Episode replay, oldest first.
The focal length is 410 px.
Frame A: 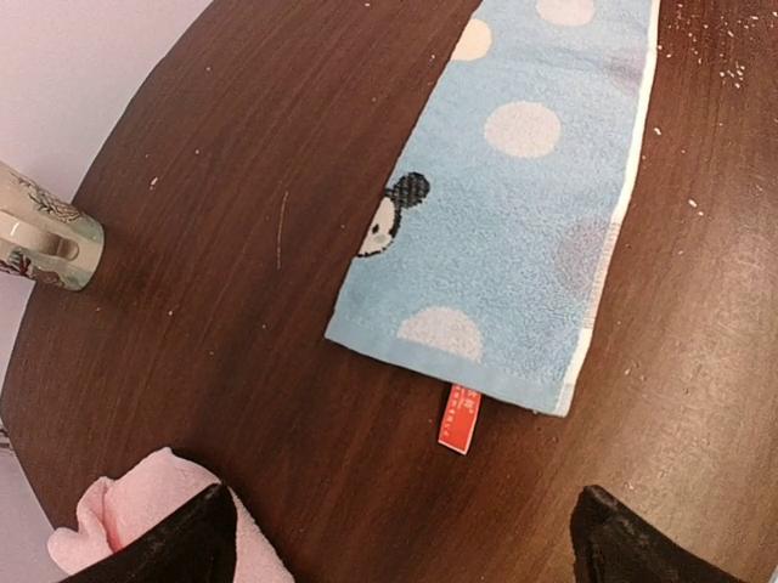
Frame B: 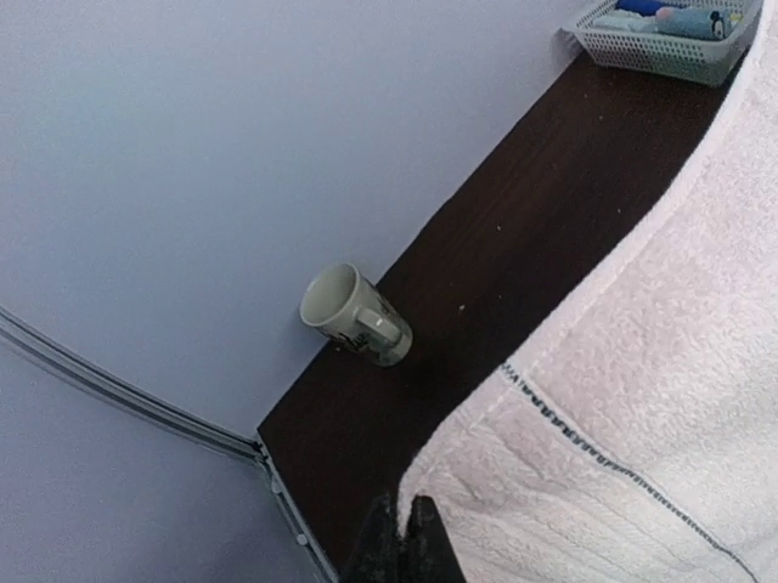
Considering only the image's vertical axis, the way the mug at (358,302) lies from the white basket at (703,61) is down.
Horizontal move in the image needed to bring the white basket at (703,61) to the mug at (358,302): left.
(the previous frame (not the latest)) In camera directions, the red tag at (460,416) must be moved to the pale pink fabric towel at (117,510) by 225mm to the left, 93mm down and 32mm forward.
